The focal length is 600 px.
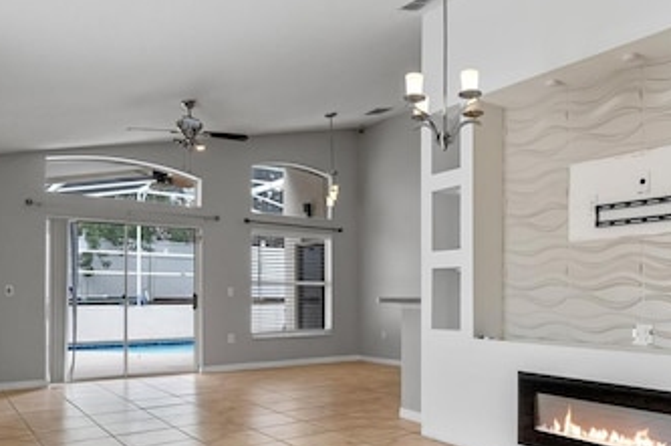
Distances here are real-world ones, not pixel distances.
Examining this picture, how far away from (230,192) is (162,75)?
3.73 metres

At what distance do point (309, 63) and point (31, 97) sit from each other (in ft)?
7.72

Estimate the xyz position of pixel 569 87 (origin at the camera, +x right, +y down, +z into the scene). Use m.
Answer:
(1.55, -0.88, 3.90)

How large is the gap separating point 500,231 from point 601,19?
1514 mm

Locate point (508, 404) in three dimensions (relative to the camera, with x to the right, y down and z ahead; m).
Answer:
(1.14, 1.19, 3.72)

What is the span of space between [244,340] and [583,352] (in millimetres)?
6390

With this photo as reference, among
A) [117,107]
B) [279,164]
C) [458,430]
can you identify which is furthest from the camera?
[279,164]

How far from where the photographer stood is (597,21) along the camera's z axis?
3413mm

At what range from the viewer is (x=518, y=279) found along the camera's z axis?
4.12m

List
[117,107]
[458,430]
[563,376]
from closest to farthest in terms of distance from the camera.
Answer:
[563,376], [458,430], [117,107]

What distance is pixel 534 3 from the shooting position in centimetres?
384

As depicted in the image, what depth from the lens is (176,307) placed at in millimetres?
9632

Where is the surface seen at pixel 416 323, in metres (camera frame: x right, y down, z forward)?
(0.73, 0.91, 5.25)

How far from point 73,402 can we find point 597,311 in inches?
208

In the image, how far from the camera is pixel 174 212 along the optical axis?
8564mm

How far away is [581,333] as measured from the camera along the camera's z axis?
3669mm

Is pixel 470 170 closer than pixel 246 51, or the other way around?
pixel 470 170

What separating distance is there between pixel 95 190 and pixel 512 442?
6.81 m

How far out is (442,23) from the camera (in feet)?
15.1

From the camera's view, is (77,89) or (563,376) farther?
(77,89)

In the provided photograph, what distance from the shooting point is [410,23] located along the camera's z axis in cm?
485

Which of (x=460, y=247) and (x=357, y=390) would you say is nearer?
(x=460, y=247)

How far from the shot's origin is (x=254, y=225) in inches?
363
